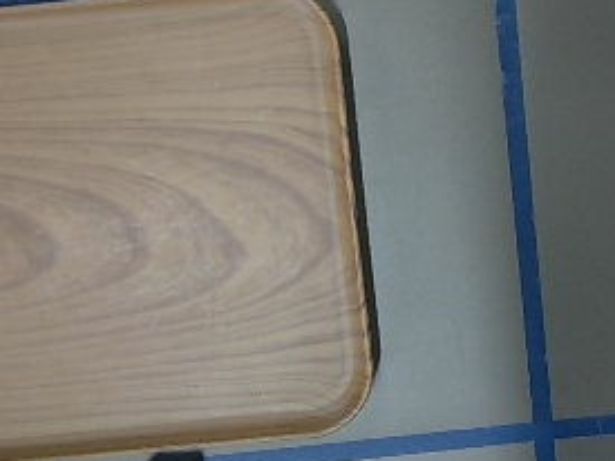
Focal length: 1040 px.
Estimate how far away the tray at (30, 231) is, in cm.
52.0
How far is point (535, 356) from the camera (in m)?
0.520
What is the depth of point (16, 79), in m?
0.500
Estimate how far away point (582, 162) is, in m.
0.509
